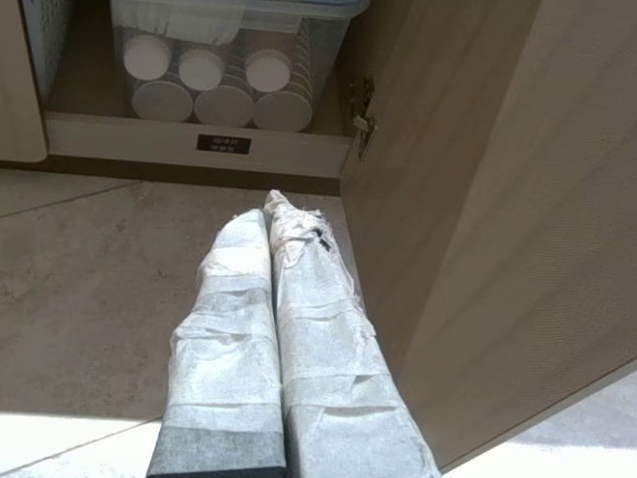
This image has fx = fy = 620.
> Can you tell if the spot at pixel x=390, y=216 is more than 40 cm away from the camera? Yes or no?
Yes.
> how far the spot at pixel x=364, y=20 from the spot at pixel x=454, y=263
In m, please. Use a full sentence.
The vector from the spot at pixel x=364, y=20 to the spot at pixel x=454, y=263 has a length of 0.384 m.
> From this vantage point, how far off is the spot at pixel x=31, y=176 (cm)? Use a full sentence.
Along the camera's viewing axis, the spot at pixel x=31, y=176 is 82.0 cm out.
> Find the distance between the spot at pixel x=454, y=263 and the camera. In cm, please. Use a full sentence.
Along the camera's viewing axis, the spot at pixel x=454, y=263 is 56.1 cm out.
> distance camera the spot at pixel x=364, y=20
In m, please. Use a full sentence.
The spot at pixel x=364, y=20 sits 0.801 m from the camera.
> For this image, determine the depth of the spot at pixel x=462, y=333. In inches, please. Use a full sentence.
The depth of the spot at pixel x=462, y=333 is 21.8 in.
